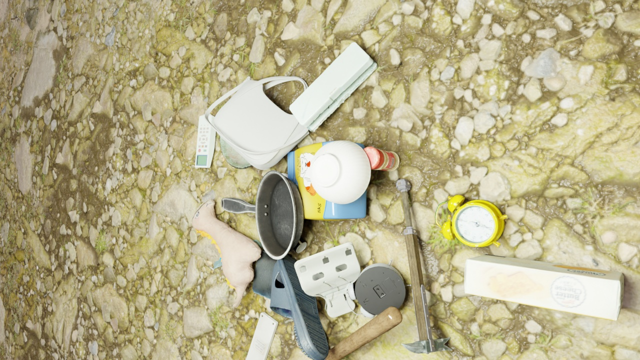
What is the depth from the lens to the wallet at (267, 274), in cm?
106.6
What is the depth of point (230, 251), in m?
1.092
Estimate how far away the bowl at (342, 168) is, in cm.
82.3
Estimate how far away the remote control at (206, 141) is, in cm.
121.6
